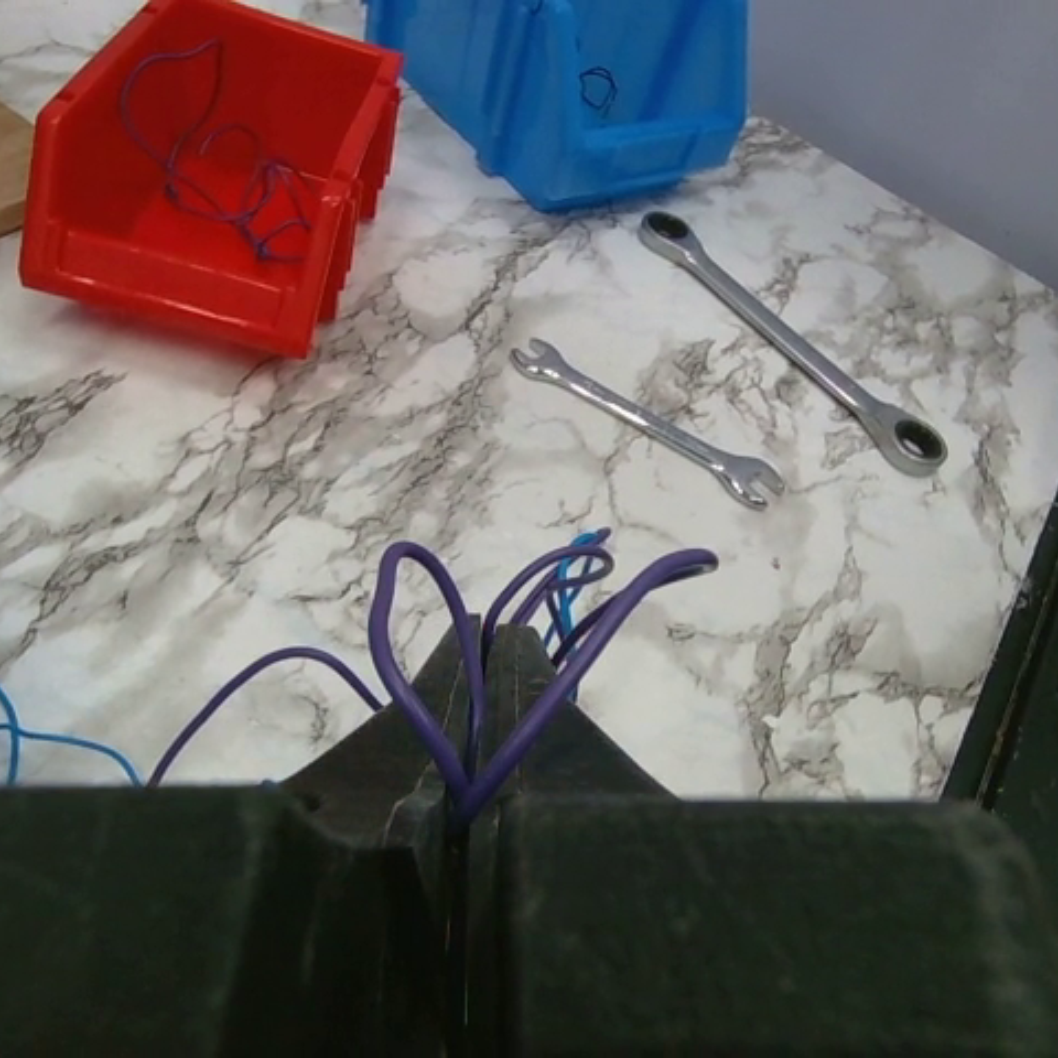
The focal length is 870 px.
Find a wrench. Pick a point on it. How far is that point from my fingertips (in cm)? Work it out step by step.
Where the fingertips would meet: pixel (495, 648), depth ≈ 14.9 cm
Wrench: pixel (907, 439), depth ≈ 48.1 cm
Forward = object depth - fingertip depth = 48.1 - 14.9 = 33.2 cm
Right of the fingertips ≈ 21.6 cm
Down from the fingertips ≈ -7.5 cm
Total distance = √(forward² + right² + down²) = √(33.2² + 21.6² + (-7.5)²) = 40.3 cm
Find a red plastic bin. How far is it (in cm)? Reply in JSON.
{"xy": [225, 87], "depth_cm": 44.5}
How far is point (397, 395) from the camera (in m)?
0.401
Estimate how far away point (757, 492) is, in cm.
42.4
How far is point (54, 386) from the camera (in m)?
0.354
